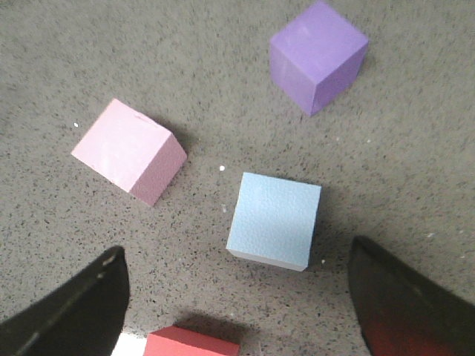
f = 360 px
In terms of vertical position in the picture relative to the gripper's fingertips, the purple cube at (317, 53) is further up.
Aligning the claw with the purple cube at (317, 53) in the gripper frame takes 6.4 cm to the right and 5.4 cm up.
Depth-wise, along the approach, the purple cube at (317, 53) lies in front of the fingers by 22.4 cm.
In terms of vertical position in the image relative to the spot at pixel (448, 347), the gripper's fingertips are further up.
